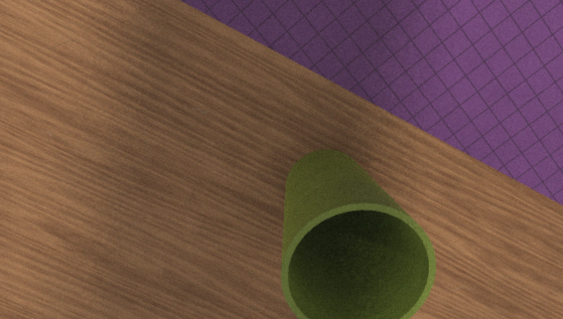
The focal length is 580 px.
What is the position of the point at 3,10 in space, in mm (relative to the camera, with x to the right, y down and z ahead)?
(-146, -78, 299)

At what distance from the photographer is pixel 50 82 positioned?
31.3 centimetres

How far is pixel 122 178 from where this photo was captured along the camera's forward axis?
334mm

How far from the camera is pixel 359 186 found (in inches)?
10.37

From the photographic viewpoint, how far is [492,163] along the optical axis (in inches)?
13.71

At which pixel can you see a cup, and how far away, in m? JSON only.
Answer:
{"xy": [350, 250], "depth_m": 0.316}

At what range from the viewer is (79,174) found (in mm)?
331

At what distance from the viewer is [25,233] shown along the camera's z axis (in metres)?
0.341

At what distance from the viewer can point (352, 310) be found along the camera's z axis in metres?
0.273

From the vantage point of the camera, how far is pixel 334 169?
293 mm
